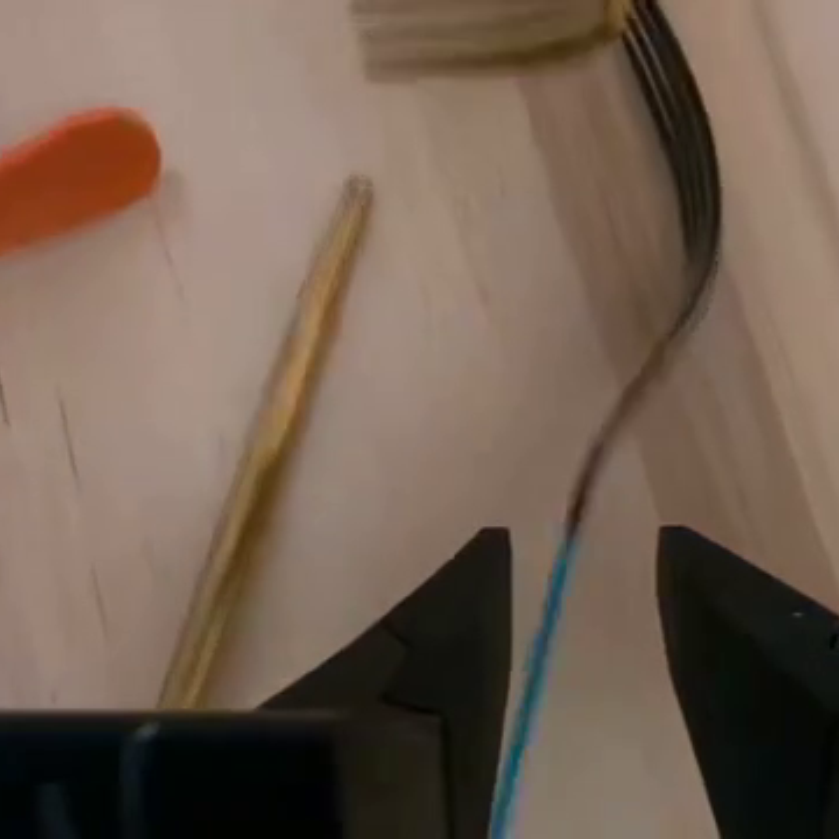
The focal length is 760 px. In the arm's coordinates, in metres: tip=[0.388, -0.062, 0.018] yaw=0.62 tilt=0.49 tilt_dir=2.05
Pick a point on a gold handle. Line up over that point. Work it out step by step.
Gold handle: at (262, 467)
Going straight down, the gripper lands at: (573, 545)
Gap right in the image ≈ -0.053 m
Gap up in the image ≈ 0.013 m
Image right, in the arm's axes = (cos(yaw), sin(yaw)) = (cos(0.62), sin(0.62)) = (0.814, 0.581)
Image up, in the arm's axes = (-sin(yaw), cos(yaw)) = (-0.581, 0.814)
Move = gap right × image right + gap up × image up = -0.053 × (0.814, 0.581) + 0.013 × (-0.581, 0.814) = (-0.051, -0.020) m
New position = tip + move = (0.388, -0.062) + (-0.051, -0.020) = (0.337, -0.082) m
Distance to move = √((-0.051)² + (-0.020)²) = 0.055 m
Lined up to begin with (within 0.02 m)? 0.055 ≥ 0.02, so no
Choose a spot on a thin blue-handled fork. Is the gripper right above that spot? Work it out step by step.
Thin blue-handled fork: at (597, 467)
Going straight down, the gripper lands at: (573, 545)
Gap right in the image ≈ 0.005 m
Gap up in the image ≈ 0.014 m
Image right, in the arm's axes = (cos(yaw), sin(yaw)) = (cos(0.62), sin(0.62)) = (0.814, 0.581)
Image up, in the arm's axes = (-sin(yaw), cos(yaw)) = (-0.581, 0.814)
Move = gap right × image right + gap up × image up = 0.005 × (0.814, 0.581) + 0.014 × (-0.581, 0.814) = (-0.004, 0.014) m
New position = tip + move = (0.388, -0.062) + (-0.004, 0.014) = (0.384, -0.048) m
Distance to move = √((-0.004)² + 0.014²) = 0.015 m
Lined up (within 0.02 m)? 0.015 < 0.02, so yes
